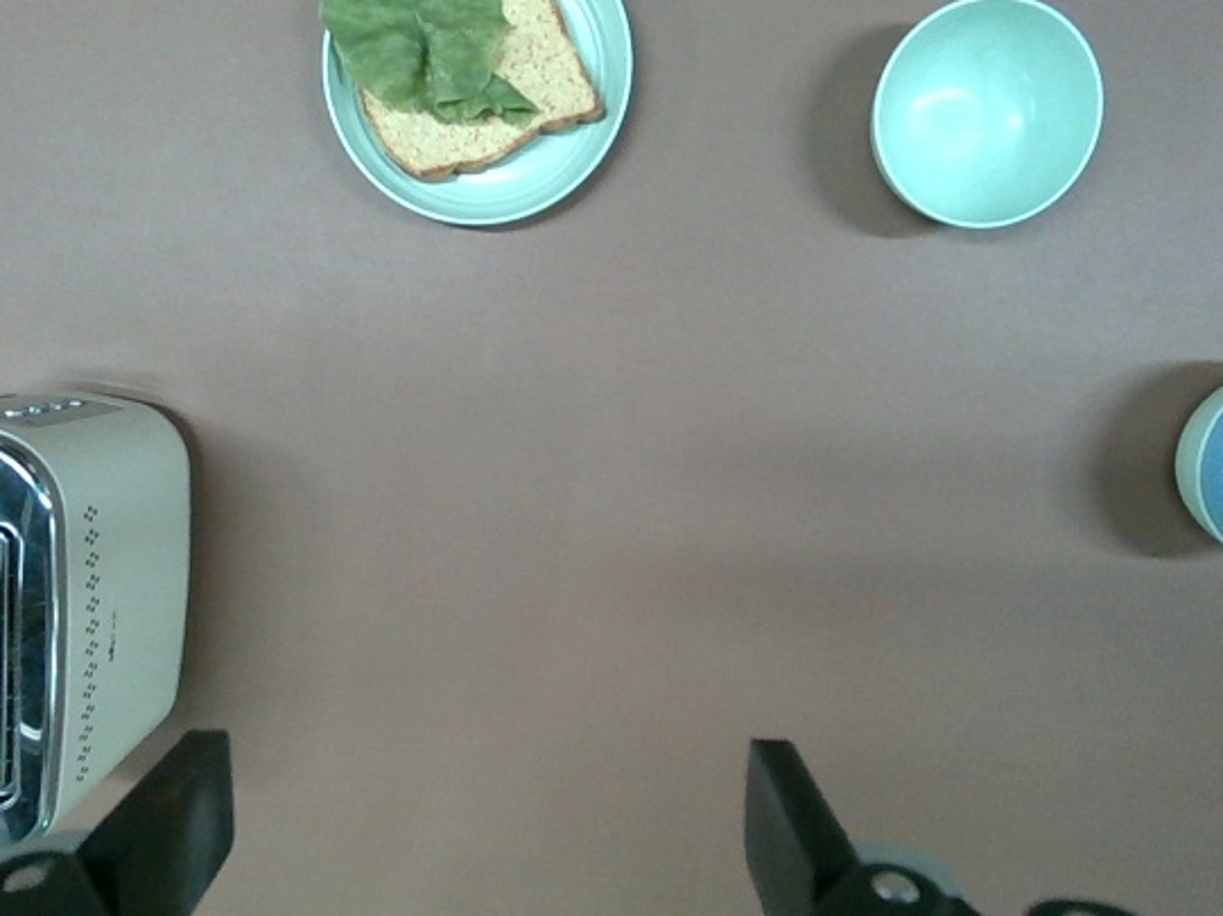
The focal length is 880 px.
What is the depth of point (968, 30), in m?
0.533
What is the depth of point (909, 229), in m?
0.586
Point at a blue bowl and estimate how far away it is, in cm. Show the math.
Position in the image: (986, 100)
Edge pixels: (873, 110), (1102, 110)
Apparent size = 1102 − 873 = 229 px
True size ≈ 13.2 cm
Depth = focal length × true size ÷ apparent size = 880 × 13.2 ÷ 229 = 50.7 cm
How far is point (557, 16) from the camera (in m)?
0.555
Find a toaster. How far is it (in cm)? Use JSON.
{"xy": [28, 512], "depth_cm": 45.5}
